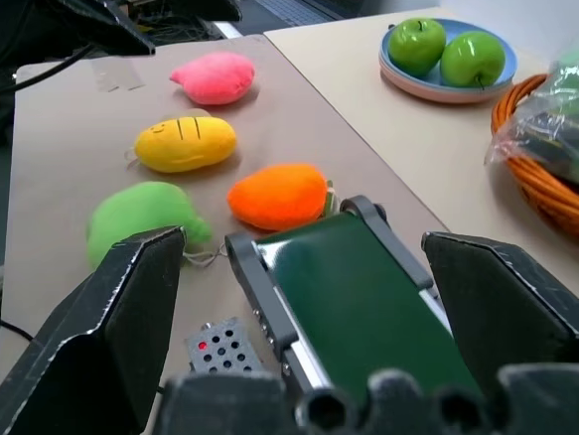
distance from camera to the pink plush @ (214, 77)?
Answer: 0.479 metres
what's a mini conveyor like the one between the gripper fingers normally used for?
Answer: It's normally used to carry items along from one end to the other.
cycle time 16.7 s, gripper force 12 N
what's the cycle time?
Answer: The cycle time is 16.7 s.
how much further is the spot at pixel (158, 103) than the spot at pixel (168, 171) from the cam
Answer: 0.103 metres
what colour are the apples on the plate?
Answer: The apples are green.
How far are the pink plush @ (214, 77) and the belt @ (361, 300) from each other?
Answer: 0.354 metres
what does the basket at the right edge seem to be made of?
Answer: It seems to be made of woven wicker or a similar material.
